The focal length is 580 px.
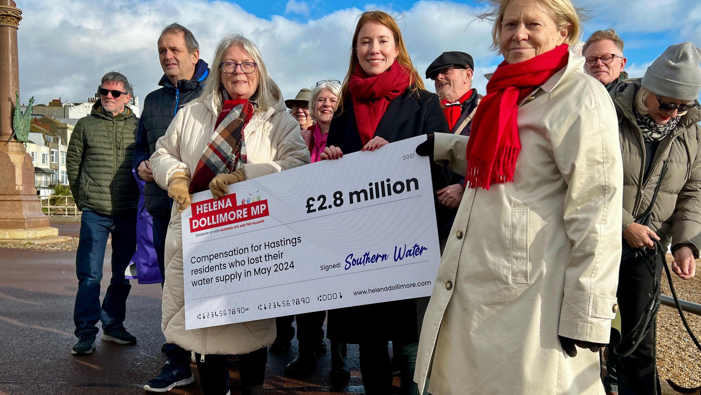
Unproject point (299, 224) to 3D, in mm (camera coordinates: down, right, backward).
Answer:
(138, -263, -2953)

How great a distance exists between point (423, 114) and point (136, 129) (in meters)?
3.39

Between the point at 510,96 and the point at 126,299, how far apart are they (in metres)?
4.74

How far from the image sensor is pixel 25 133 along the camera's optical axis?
53.9ft

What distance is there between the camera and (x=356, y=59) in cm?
306

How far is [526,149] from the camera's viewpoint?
6.57 feet

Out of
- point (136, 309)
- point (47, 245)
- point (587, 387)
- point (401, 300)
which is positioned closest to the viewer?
point (587, 387)

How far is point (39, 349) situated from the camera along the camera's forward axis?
16.5ft

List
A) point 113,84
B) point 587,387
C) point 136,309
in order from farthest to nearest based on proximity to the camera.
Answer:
point 136,309
point 113,84
point 587,387

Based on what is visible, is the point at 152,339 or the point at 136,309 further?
the point at 136,309

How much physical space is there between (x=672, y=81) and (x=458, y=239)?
135 centimetres

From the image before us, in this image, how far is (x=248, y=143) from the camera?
329 centimetres

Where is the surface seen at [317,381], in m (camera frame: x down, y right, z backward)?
(1.39, -0.25, -4.34)

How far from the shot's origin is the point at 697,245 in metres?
2.93

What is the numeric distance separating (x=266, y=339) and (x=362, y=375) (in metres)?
0.63

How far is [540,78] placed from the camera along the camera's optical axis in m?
2.02

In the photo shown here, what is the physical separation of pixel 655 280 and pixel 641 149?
659mm

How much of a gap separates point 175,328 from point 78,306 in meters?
2.30

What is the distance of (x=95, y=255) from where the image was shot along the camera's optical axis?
5.06 metres

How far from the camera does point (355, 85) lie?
9.74ft

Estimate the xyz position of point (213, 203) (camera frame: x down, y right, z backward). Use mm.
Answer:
(32, -753, -3156)

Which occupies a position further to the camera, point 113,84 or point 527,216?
point 113,84

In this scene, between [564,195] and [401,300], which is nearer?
[564,195]
